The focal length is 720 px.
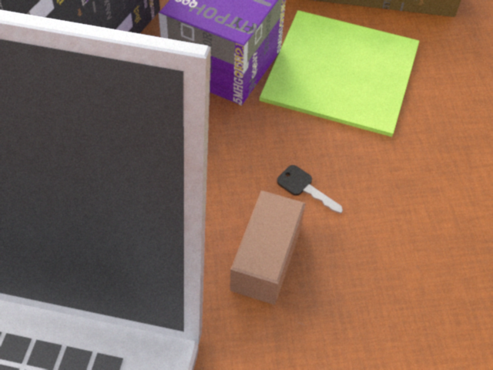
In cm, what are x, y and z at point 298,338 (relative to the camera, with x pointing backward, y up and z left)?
(-45.1, -9.6, -3.2)

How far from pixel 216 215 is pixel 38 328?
140 millimetres

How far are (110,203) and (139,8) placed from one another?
0.892ft

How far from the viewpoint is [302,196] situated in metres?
0.513

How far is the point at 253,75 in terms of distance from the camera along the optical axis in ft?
1.817

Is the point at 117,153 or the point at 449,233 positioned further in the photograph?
the point at 449,233

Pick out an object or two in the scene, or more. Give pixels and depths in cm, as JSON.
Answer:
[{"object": "box", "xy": [230, 38], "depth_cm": 51.0}, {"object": "tile", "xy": [341, 72], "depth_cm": 57.8}]

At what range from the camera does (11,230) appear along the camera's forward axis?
39.2cm

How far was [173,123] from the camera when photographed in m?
0.311

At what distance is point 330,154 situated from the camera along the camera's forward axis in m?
0.535

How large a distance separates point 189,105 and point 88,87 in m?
0.044

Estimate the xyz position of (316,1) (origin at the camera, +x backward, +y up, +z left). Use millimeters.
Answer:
(-632, 161, -61)

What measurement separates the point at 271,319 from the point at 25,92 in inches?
8.67

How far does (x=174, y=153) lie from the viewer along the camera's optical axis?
32.4 centimetres

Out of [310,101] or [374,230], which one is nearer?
[374,230]

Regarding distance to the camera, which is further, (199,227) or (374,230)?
(374,230)

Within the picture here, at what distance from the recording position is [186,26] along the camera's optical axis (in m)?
0.521

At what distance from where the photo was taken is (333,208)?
1.656 ft
